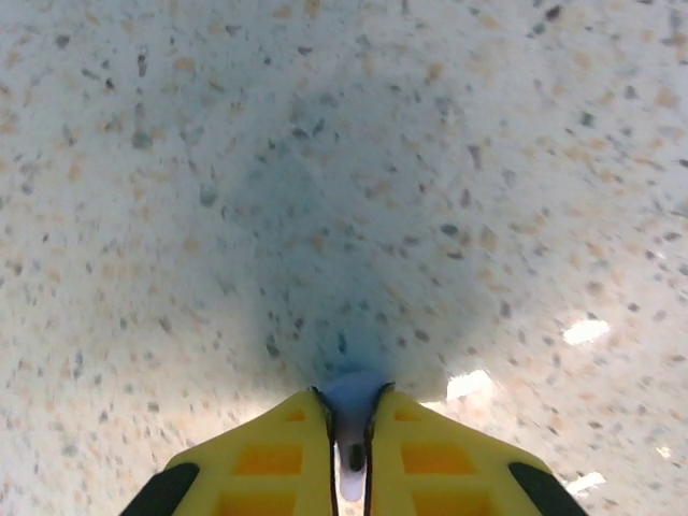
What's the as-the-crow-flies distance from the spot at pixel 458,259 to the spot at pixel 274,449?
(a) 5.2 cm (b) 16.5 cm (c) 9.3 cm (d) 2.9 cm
(a) 5.2 cm
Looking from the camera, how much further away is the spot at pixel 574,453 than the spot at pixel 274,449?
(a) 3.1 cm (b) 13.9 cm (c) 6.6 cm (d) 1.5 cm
(a) 3.1 cm
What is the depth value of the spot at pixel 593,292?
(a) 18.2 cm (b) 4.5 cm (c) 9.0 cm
(c) 9.0 cm
